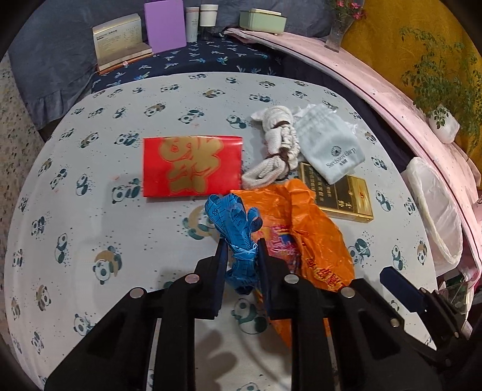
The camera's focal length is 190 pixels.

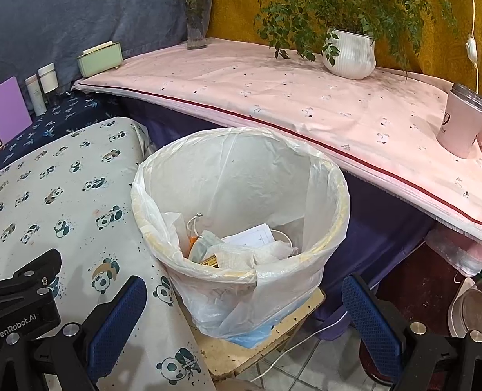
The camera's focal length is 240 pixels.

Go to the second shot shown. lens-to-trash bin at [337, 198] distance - 9.9 inches
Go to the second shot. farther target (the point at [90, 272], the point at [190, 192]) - The point at [190, 192]
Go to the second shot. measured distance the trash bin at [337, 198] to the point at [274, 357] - 30.0 inches
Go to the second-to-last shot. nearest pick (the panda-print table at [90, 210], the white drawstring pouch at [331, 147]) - The panda-print table
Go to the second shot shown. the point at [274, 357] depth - 29.1 inches
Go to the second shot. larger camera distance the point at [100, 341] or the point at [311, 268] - The point at [311, 268]
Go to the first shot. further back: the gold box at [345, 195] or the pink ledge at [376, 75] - The pink ledge
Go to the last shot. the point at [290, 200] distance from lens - 15.1 inches
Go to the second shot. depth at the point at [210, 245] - 14.2 inches
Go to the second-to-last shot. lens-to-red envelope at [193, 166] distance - 6.2 inches
